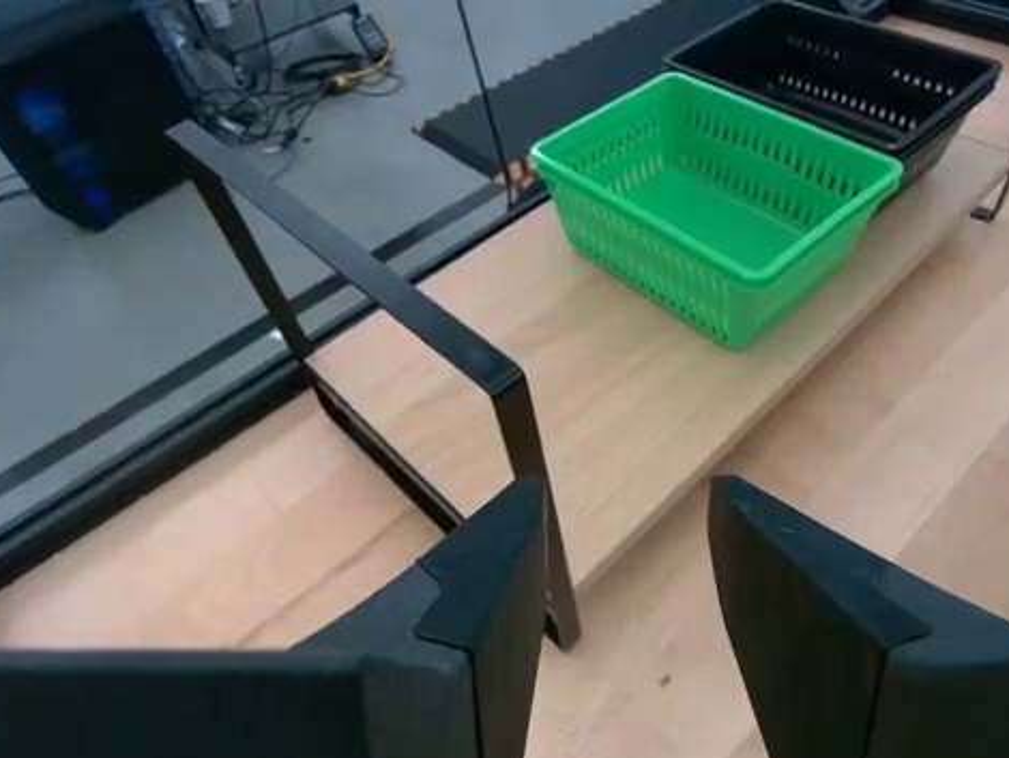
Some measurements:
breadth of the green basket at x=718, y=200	15.6 cm
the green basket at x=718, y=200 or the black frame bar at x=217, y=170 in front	the black frame bar
